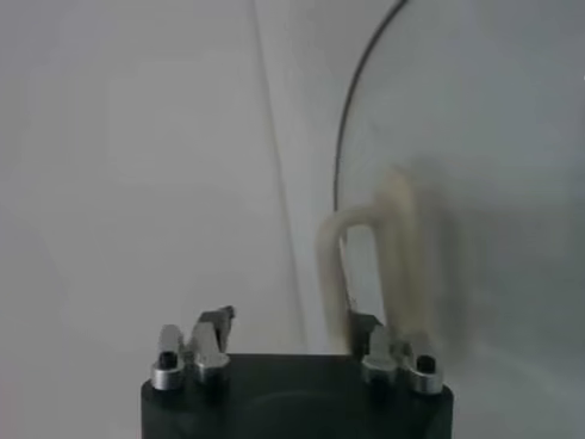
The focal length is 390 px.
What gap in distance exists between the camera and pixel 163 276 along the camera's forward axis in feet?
1.578

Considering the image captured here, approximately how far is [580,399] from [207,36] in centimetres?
49.6

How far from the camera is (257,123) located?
0.503 m

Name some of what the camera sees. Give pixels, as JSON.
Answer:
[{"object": "handle", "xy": [367, 243]}]

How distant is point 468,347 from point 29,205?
473 millimetres

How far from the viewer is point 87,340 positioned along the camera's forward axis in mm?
461

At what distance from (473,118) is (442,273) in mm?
104

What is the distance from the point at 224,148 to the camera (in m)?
0.495

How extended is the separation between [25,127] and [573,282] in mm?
525

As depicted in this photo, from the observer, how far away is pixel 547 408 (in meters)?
0.168

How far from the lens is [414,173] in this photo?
0.234m

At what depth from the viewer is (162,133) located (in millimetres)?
477

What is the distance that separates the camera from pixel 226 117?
0.495m

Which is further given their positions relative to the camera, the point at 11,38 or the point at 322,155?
the point at 11,38

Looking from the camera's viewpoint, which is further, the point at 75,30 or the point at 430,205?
the point at 75,30

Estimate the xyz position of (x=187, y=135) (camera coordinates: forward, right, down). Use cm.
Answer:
(48.4, -13.2, -10.5)

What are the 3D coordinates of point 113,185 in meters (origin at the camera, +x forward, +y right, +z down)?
(0.465, -0.218, -0.041)
